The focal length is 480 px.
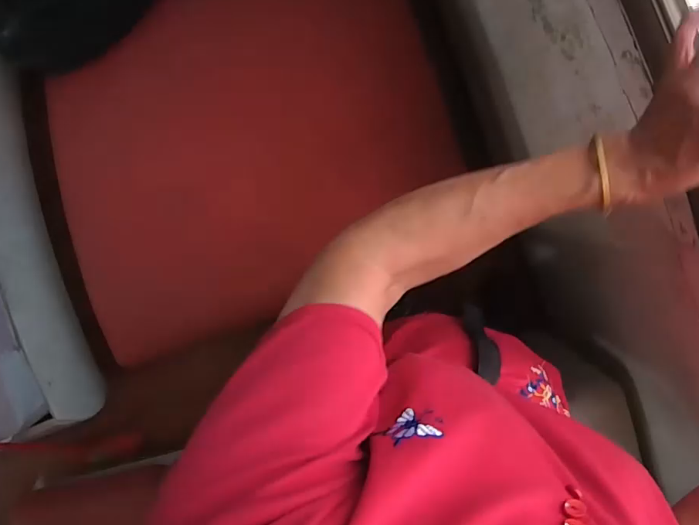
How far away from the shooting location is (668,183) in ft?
0.86

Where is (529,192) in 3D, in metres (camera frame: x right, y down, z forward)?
(0.119, -0.047, 0.301)

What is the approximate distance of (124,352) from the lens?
0.98 meters

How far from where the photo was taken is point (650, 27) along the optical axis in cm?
32.3

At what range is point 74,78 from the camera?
87.1cm

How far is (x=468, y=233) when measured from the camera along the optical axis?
31.2 cm

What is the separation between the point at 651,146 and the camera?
0.868 ft

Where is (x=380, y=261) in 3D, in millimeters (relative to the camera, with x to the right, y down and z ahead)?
(20, -1, 304)

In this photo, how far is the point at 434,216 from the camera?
1.013 feet

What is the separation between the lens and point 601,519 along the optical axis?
204mm

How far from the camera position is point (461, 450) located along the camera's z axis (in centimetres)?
22.7
